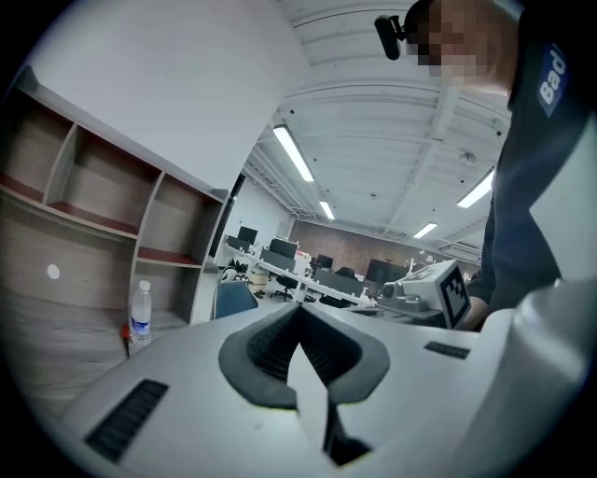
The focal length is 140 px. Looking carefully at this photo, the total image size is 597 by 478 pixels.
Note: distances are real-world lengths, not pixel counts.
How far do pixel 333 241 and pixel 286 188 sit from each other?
92.17 inches

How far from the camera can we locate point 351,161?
6.962ft

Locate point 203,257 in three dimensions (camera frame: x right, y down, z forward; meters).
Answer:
(-0.373, 0.086, 0.489)

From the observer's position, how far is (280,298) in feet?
10.131

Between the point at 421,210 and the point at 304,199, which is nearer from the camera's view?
the point at 421,210

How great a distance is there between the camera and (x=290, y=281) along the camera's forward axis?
2801 millimetres

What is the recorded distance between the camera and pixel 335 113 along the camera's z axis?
1.367 metres

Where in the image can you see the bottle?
(140,314)

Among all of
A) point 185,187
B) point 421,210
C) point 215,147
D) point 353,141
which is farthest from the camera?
point 421,210

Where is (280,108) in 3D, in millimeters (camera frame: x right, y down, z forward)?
(-244, -1703, 1496)

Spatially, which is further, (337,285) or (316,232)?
(316,232)

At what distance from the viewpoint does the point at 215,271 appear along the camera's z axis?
3.004m

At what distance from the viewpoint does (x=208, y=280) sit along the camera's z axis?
2.533 m

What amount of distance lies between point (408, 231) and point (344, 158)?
10.998 ft

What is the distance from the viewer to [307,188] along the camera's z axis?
3.514 metres

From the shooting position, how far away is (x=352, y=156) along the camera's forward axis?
201.5 centimetres

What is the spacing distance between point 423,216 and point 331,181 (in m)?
2.388

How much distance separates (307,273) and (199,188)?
2447mm
